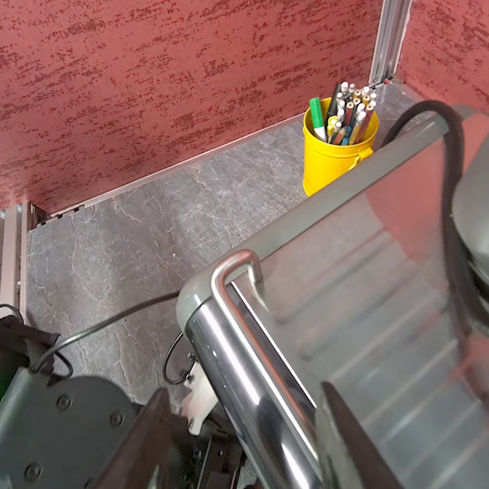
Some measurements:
Fingertips to the chrome rail seen at x=234, y=267, what's the distance?
[A] 3 cm
[B] 11 cm
[C] 6 cm
[D] 22 cm
=> [C] 6 cm
